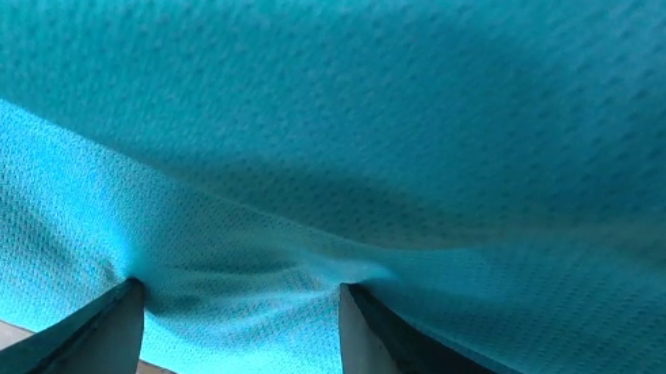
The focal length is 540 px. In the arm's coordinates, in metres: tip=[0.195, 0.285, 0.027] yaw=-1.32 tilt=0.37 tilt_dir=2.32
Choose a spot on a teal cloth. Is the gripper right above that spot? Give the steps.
Teal cloth: pixel (249, 108)
Where the gripper would land: (239, 290)
Error right in the image ≈ 0.005 m
Error up in the image ≈ 0.075 m
Image right, in the arm's axes = (cos(yaw), sin(yaw)) = (cos(-1.32), sin(-1.32)) = (0.248, -0.969)
Image up, in the arm's axes = (-sin(yaw), cos(yaw)) = (0.969, 0.248)
Move = error right * image right + error up * image up = 0.005 * (0.248, -0.969) + 0.075 * (0.969, 0.248) = (0.074, 0.014) m
Target = tip + move = (0.195, 0.285) + (0.074, 0.014) = (0.269, 0.299) m
Length of the move = sqrt(0.074^2 + 0.014^2) = 0.075 m
Lined up (within 0.02 m)? 0.075 >= 0.02, so no
